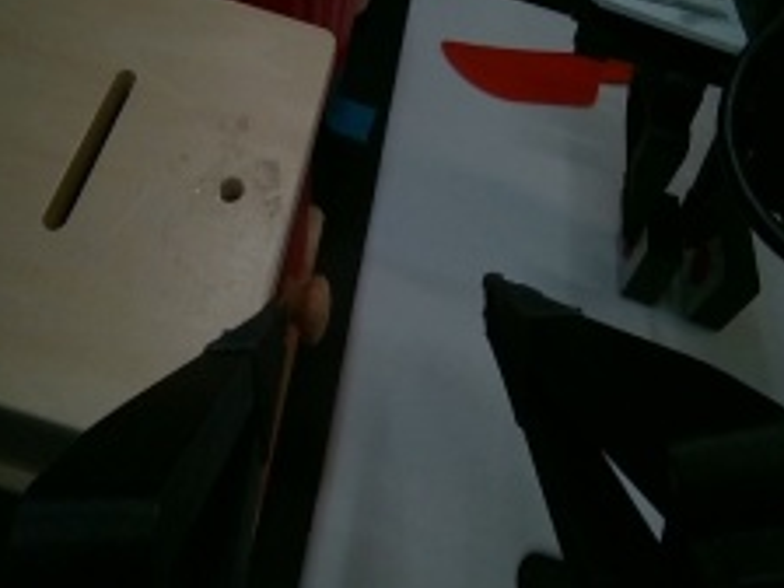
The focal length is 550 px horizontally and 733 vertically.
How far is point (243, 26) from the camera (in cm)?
22.5
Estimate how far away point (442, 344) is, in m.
0.295
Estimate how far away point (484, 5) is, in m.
0.423
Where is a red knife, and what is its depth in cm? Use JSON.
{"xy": [540, 71], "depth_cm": 39.7}
